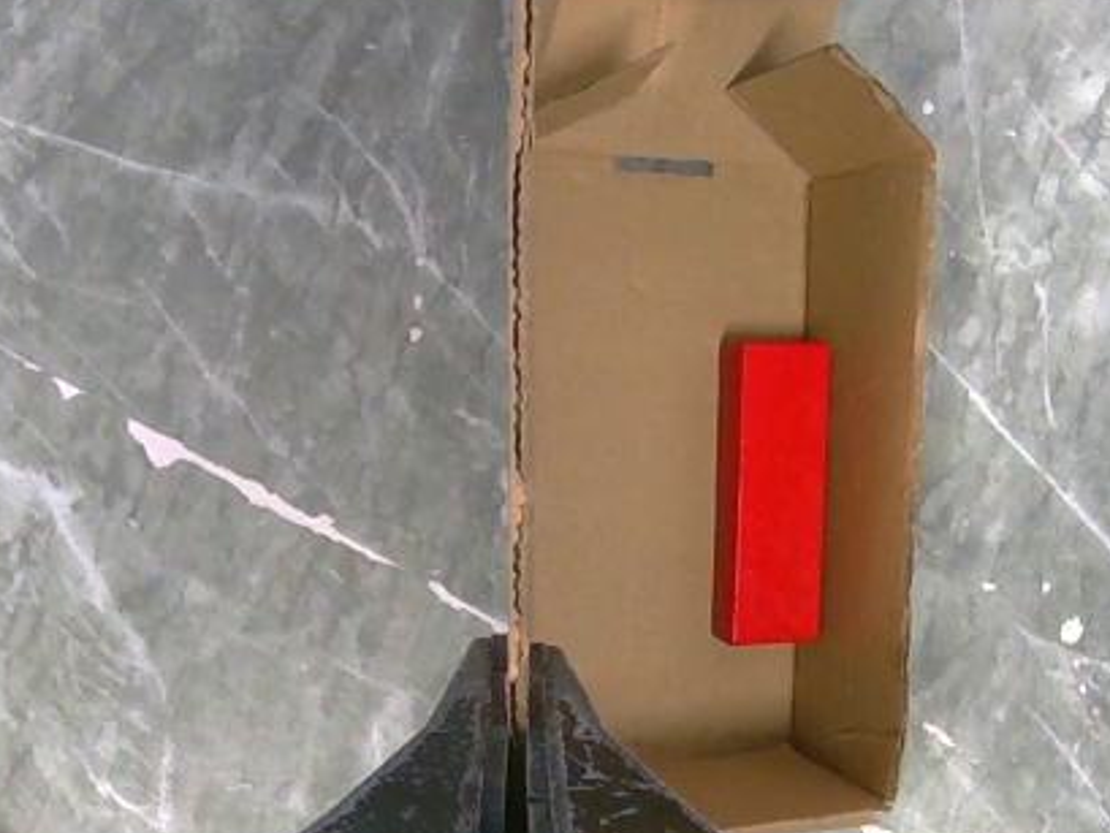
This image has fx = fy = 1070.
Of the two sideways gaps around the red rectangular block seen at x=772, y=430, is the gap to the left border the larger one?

yes

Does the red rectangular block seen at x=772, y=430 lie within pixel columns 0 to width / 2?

no

